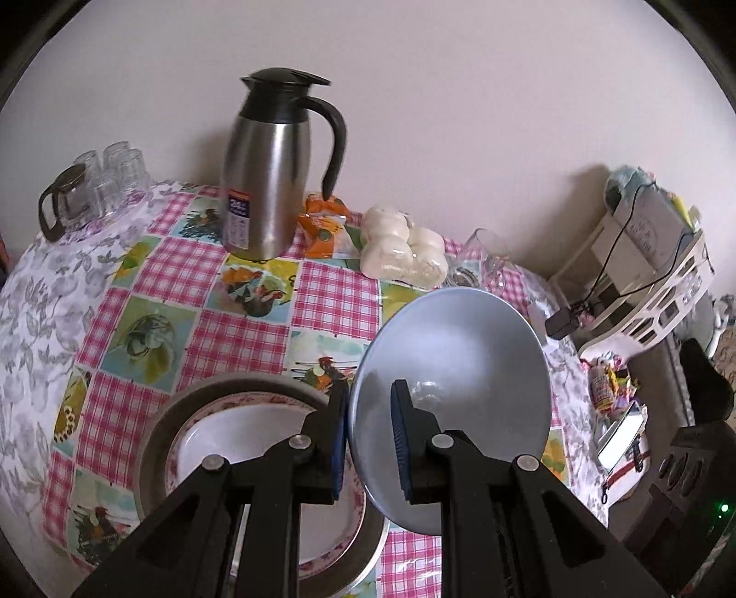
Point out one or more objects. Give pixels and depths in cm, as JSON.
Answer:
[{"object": "steel thermos jug", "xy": [272, 170], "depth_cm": 30.0}, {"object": "orange packet", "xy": [322, 226], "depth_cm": 42.7}, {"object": "pink checked tablecloth", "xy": [331, 295], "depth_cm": 40.6}, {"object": "grey metal bowl", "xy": [161, 423], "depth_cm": 18.3}, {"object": "pale blue plate", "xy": [453, 396], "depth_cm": 14.6}]

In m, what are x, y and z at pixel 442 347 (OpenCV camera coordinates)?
(0.039, 0.016, 0.141)

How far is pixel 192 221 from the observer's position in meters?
0.404

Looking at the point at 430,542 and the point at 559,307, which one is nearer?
the point at 430,542

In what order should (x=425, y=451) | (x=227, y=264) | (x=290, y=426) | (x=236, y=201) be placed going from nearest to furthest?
1. (x=425, y=451)
2. (x=290, y=426)
3. (x=236, y=201)
4. (x=227, y=264)

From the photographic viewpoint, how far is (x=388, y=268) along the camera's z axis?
0.430 meters

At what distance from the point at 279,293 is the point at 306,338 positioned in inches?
3.15

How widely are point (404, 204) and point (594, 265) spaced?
2.289ft

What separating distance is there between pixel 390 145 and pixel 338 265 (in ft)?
0.835

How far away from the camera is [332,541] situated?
0.635 ft

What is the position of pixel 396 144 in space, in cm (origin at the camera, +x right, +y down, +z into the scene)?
(5.6, -32.1, 45.6)

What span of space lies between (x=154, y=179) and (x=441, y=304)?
2.169 feet

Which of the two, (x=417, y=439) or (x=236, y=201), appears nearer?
(x=417, y=439)

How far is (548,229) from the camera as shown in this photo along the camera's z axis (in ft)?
1.972

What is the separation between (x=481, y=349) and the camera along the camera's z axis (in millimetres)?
144

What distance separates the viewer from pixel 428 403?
0.471ft

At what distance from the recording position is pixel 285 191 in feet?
1.093

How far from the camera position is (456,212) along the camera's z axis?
1.887 ft
